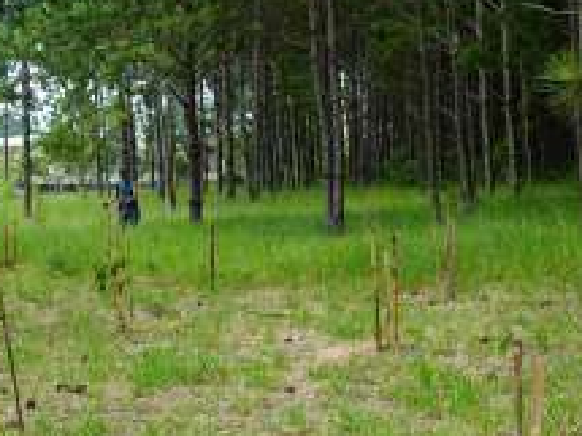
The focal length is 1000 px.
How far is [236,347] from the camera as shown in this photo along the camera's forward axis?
27.9 feet

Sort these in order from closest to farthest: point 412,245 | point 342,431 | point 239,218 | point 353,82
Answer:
point 342,431
point 412,245
point 239,218
point 353,82

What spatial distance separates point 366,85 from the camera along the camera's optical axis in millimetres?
38821

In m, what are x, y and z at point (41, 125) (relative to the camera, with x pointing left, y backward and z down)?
(10.90, -43.07, -4.06)

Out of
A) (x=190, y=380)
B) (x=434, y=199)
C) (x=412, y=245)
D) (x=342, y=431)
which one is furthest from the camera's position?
(x=434, y=199)

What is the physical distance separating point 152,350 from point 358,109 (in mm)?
28229

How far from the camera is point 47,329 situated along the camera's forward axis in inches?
382

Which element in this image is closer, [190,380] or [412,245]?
[190,380]

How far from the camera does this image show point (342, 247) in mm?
14511

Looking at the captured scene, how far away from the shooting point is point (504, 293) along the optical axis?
34.7 ft

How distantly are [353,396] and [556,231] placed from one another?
28.7ft

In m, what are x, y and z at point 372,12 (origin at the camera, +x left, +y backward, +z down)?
(-2.04, -27.33, -5.40)

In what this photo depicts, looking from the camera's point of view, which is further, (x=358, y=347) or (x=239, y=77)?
(x=239, y=77)

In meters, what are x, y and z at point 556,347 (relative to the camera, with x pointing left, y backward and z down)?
(-1.93, -7.89, 0.97)

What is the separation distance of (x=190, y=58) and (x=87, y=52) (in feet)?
8.40

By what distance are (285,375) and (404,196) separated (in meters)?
20.7

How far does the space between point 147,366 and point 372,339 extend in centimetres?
201

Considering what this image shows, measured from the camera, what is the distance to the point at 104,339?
9002 mm

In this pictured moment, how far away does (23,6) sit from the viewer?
9001mm

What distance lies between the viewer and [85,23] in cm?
2059

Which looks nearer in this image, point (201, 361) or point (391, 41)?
point (201, 361)

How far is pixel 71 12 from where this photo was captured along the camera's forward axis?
2042 cm

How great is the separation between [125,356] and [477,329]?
2.95 m
